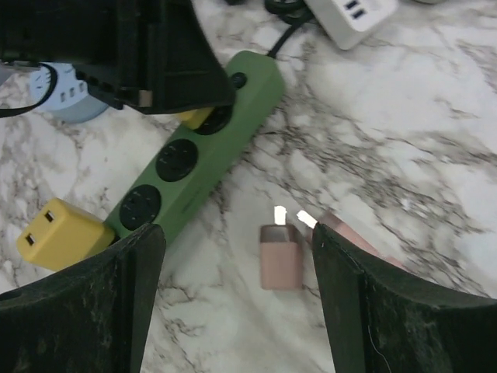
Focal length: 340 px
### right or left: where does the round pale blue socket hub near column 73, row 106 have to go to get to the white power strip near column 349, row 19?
Right

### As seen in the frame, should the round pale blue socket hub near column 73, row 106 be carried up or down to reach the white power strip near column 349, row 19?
Up

